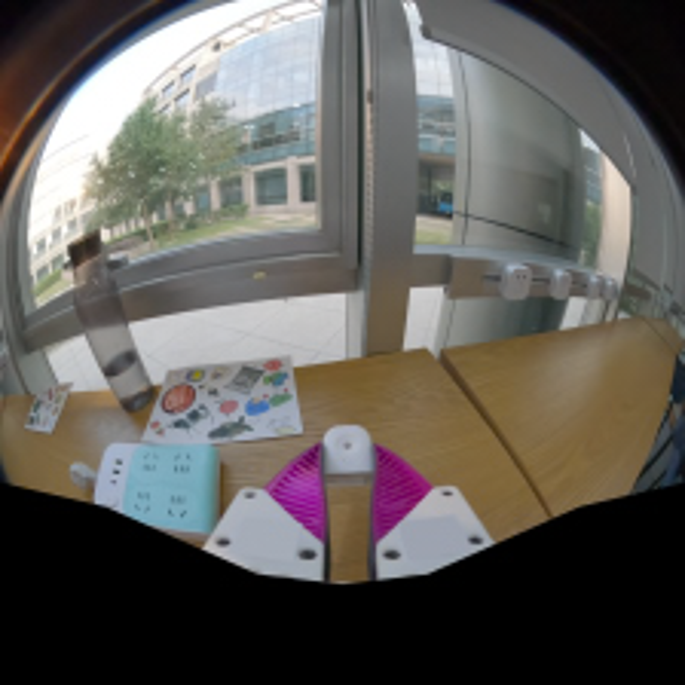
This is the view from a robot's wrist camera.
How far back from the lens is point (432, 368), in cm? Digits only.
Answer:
38.0
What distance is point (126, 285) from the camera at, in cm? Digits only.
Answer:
32.5
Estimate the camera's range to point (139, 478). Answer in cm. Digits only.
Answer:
17.7
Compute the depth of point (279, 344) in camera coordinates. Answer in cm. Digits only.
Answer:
220.1
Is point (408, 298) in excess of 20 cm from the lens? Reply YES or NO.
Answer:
YES.
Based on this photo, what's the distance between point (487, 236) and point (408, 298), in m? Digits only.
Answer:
0.985
